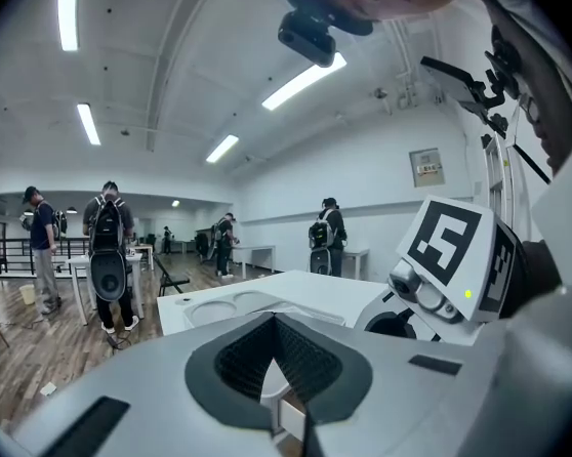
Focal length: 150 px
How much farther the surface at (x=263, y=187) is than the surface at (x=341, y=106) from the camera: 1.8 m.
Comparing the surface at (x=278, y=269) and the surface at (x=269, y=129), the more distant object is the surface at (x=278, y=269).
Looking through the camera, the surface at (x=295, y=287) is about 0.7 m away.
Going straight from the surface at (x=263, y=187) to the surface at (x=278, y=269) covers 2.2 m.
